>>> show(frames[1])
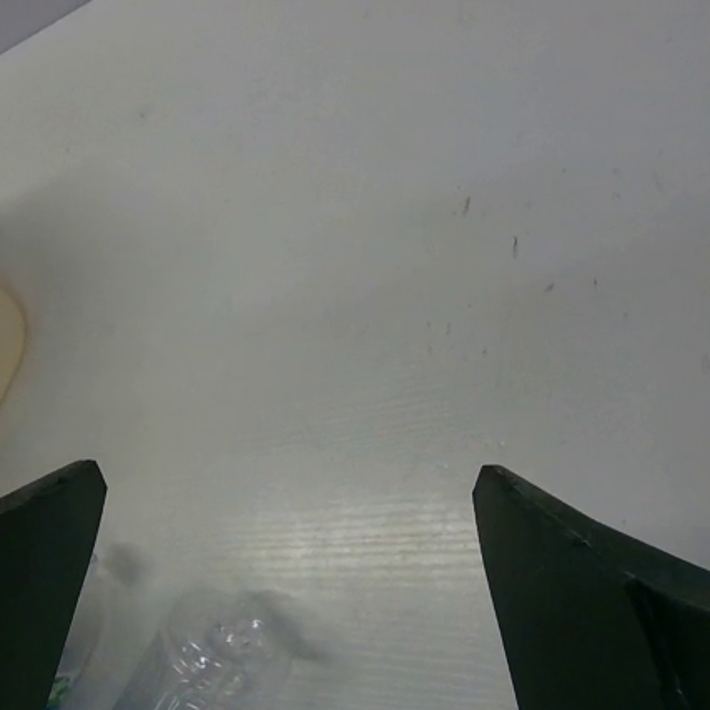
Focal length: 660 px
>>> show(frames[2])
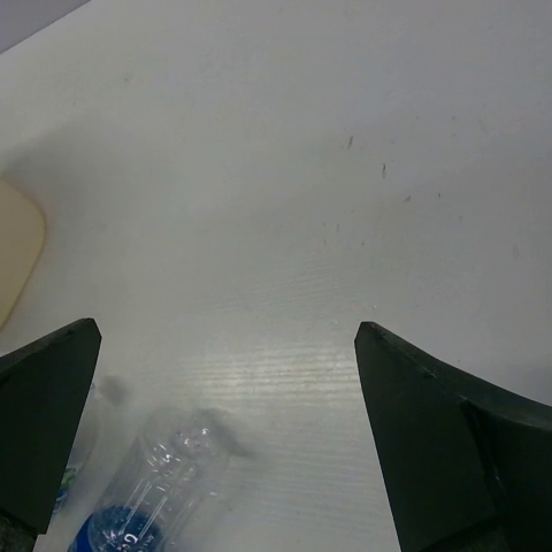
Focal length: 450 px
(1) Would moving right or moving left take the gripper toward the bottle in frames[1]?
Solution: left
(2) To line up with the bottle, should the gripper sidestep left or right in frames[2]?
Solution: left
